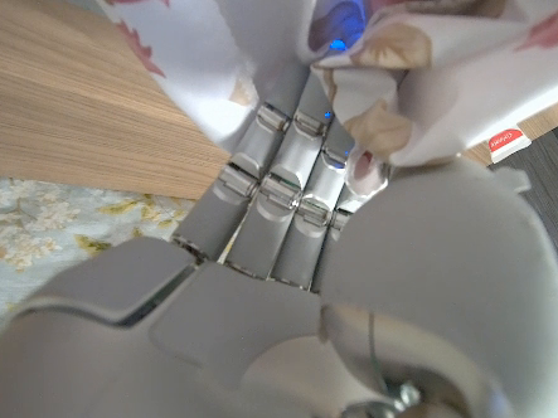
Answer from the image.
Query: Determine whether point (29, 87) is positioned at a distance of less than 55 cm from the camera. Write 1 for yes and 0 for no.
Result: 1
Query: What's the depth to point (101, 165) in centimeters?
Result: 39.7 cm
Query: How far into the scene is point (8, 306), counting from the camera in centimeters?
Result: 33.8 cm
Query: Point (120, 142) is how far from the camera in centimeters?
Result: 36.8 cm
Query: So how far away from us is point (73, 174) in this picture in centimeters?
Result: 40.4 cm
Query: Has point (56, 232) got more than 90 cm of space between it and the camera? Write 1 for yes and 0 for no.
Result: 0
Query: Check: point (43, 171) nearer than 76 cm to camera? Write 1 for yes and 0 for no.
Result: 1
